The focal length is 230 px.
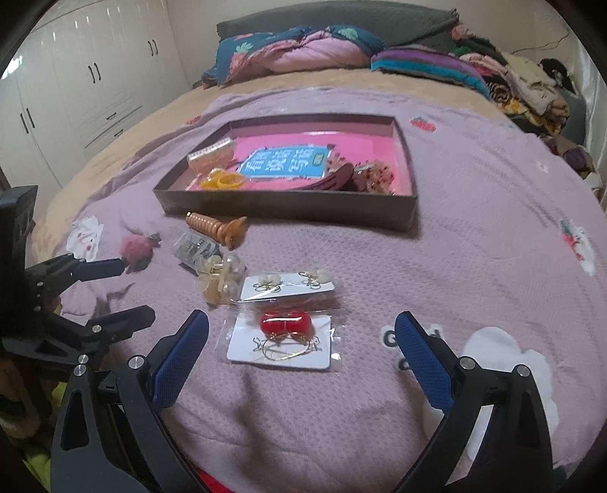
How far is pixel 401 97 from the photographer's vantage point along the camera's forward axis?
0.49m

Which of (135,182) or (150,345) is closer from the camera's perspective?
(150,345)

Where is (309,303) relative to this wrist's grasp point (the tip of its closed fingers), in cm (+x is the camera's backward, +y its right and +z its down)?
(-2.9, 0.5, 0.1)

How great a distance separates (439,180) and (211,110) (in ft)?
1.96

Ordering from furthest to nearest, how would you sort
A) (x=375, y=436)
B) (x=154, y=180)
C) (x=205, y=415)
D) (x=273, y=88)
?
1. (x=273, y=88)
2. (x=154, y=180)
3. (x=205, y=415)
4. (x=375, y=436)

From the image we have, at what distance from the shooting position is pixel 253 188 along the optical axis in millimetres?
277

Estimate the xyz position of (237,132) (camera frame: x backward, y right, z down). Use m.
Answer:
(-0.399, -0.124, -0.225)

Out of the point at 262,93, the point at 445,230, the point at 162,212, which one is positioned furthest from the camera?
the point at 262,93

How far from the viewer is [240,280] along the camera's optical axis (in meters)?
0.19

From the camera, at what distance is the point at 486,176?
242mm

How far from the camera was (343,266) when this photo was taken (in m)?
0.19

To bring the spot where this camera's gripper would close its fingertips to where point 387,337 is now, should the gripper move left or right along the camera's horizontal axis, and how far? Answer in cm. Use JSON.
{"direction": "right", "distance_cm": 5.9}

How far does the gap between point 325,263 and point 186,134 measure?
464 mm

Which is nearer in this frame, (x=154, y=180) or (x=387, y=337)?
(x=387, y=337)

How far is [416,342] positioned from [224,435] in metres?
0.14

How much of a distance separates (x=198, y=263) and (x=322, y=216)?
0.12 meters

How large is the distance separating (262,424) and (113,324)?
0.389 ft

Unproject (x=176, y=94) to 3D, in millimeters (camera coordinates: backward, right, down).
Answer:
(-2024, -1492, -1842)

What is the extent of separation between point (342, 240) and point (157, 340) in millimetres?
186

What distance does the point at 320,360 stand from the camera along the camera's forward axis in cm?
14.0

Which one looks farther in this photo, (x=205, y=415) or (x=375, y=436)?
(x=205, y=415)

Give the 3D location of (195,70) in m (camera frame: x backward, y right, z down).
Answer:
(-1.962, -1.266, -2.145)

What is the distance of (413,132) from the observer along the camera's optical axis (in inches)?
13.36

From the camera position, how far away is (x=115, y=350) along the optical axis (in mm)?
155

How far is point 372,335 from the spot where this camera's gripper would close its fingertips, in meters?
0.06

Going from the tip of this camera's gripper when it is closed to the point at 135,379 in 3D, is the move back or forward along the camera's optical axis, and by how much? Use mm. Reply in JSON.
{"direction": "back", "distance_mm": 75}

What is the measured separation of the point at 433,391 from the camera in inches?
2.58
